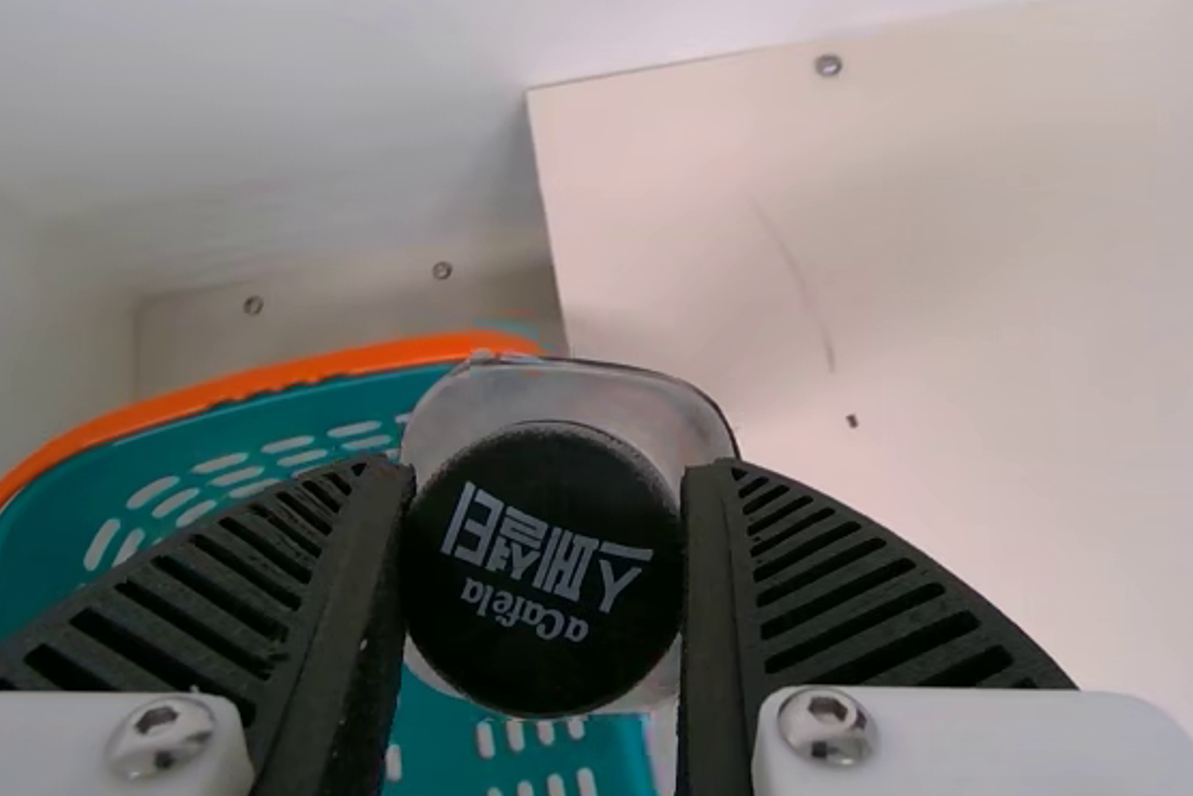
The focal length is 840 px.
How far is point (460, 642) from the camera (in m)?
0.111
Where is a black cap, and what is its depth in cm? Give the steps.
Pixel: (543, 550)
Opposite edges: (540, 423), (540, 715)
Apparent size = 715 - 423 = 292 px
Real size ≈ 3.9 cm
Distance from the camera = focal length * real size / apparent size = 840 * 3.9 / 292 = 11.2 cm
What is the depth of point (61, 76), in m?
0.406
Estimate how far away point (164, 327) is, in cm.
59.4
